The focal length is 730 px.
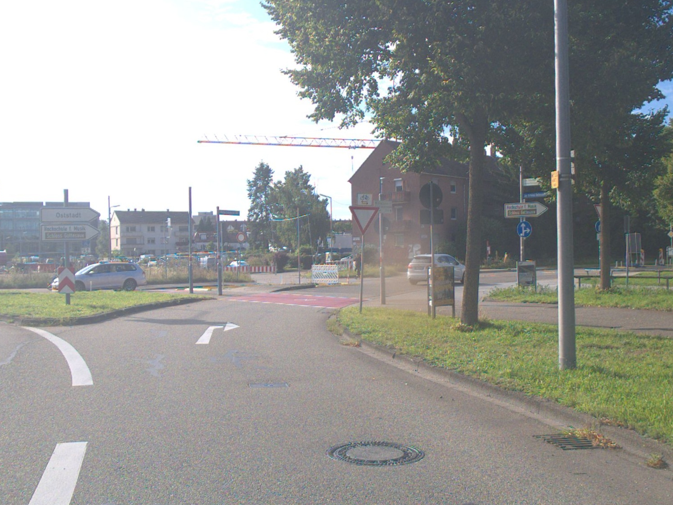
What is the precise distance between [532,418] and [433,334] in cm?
667

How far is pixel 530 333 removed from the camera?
1313 centimetres

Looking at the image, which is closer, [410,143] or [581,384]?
[581,384]

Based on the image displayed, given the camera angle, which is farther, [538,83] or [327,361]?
[538,83]

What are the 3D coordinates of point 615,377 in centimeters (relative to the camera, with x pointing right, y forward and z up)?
(316, 831, -135)

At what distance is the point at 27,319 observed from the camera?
17.8m

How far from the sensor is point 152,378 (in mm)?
9521

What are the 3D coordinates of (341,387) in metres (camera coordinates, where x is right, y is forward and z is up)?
(0.06, 8.83, -1.57)

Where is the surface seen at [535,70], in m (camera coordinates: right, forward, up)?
(2.99, 10.99, 2.61)

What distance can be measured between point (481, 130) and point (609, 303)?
26.5 ft

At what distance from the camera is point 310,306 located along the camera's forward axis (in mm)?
23668

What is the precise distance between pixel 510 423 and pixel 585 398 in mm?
960

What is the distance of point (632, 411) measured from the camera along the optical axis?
20.8 ft

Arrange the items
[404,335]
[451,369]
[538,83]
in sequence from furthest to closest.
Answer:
[404,335]
[538,83]
[451,369]

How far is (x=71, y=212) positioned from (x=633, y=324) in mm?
15886

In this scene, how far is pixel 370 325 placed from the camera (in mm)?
15134

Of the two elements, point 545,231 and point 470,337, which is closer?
point 470,337

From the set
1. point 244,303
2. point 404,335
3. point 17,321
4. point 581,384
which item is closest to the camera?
point 581,384

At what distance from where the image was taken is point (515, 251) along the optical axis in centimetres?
7613

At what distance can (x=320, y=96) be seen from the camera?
51.1 ft

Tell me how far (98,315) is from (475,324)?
32.7 ft

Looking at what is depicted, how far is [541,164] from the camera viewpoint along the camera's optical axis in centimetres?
1594

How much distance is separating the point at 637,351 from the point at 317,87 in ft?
25.8
